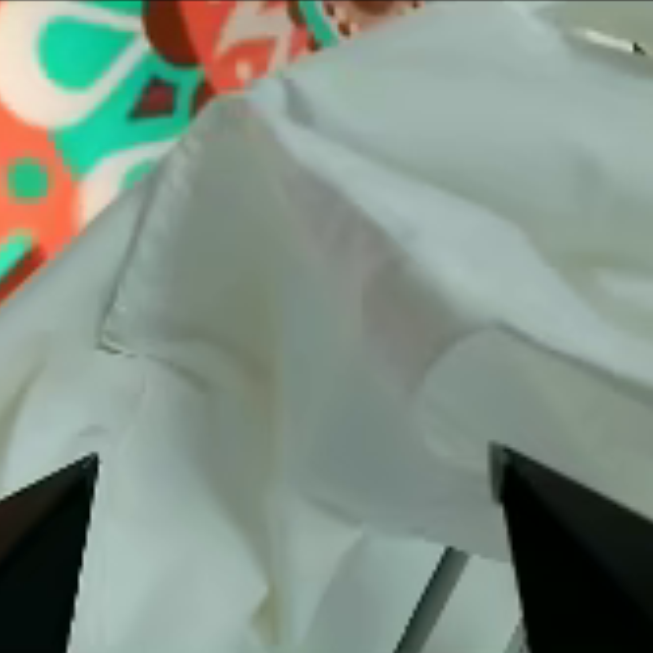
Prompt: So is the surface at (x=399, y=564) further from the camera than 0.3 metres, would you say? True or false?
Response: True

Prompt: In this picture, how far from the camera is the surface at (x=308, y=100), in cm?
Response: 33.1 centimetres

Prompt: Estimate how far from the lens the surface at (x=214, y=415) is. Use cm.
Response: 31.3 centimetres

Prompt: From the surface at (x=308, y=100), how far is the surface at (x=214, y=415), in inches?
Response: 4.5 inches

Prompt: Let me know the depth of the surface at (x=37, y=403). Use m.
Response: 0.262 metres

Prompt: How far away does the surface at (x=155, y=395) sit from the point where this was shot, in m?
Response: 0.294 metres

